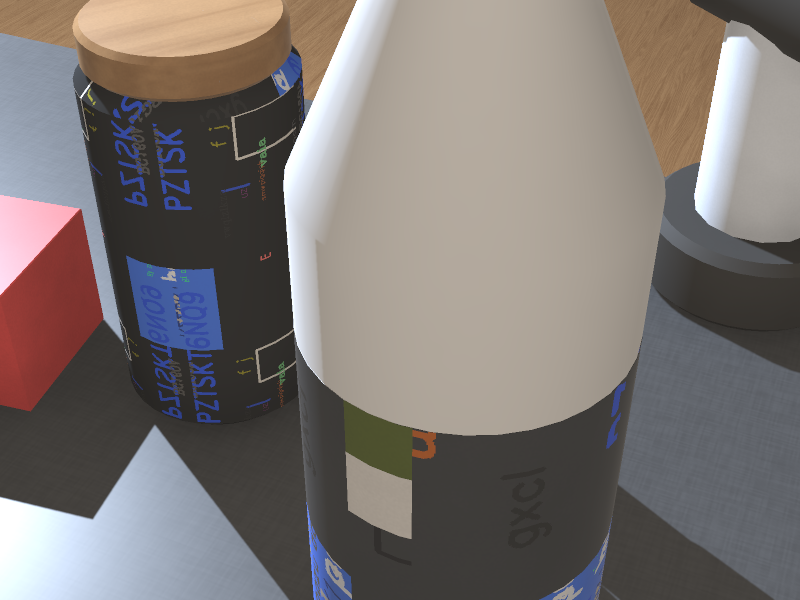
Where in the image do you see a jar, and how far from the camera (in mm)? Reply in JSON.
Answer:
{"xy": [195, 195], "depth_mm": 368}

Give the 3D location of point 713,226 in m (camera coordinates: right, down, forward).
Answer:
(0.131, -0.031, 0.482)

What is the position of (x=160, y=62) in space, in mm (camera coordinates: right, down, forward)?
(-72, -71, 343)

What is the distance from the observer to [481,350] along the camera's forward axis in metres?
0.209

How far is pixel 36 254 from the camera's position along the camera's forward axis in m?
0.430

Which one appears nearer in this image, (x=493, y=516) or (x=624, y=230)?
(x=624, y=230)

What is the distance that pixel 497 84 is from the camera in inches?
7.54

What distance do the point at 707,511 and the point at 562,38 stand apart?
0.837 ft

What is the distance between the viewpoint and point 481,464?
22.8cm

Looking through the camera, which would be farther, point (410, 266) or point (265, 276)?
point (265, 276)

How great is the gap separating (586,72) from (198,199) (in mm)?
197

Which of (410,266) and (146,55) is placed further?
(146,55)

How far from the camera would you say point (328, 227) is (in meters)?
0.210

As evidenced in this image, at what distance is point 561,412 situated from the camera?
224 millimetres

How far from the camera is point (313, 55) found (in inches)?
90.39

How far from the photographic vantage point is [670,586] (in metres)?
0.379

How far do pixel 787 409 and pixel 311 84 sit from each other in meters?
1.839

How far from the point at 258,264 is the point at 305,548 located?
0.098 meters
